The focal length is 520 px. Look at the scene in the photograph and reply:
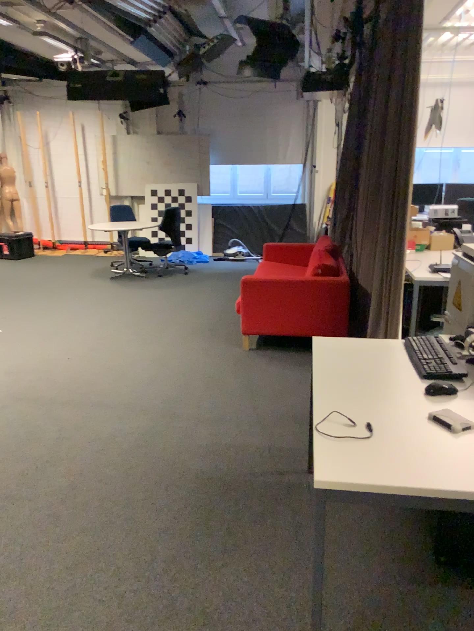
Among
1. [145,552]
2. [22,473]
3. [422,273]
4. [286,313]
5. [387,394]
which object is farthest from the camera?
[286,313]

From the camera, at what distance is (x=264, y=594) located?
75.5 inches

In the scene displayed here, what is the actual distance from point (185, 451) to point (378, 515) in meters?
1.08

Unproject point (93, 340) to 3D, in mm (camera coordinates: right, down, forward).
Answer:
(-1261, 281, 4641)

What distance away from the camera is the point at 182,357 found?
167 inches

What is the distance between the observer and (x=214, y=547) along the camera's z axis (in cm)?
215

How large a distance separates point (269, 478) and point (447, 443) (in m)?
1.27

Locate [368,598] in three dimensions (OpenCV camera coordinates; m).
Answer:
(0.48, 1.05, 1.89)

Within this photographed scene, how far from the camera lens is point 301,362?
4.20 metres

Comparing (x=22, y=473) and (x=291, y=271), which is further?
(x=291, y=271)

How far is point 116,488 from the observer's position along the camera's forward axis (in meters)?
2.55

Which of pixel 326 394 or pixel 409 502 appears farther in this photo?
pixel 409 502

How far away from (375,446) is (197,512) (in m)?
1.15

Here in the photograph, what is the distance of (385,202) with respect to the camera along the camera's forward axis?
358cm

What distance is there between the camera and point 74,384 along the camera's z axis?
3766 mm

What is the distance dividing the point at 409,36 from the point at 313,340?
6.92ft

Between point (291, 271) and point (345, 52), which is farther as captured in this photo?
point (291, 271)

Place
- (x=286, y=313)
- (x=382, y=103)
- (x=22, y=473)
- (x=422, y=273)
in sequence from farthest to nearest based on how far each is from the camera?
1. (x=286, y=313)
2. (x=422, y=273)
3. (x=382, y=103)
4. (x=22, y=473)

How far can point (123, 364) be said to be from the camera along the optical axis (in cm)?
411

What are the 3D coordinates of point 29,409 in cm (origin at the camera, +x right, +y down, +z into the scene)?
(-134, 65, 339)

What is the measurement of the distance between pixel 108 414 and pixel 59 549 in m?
1.23

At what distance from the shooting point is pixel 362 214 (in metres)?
4.00

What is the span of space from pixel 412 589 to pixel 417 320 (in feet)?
8.46
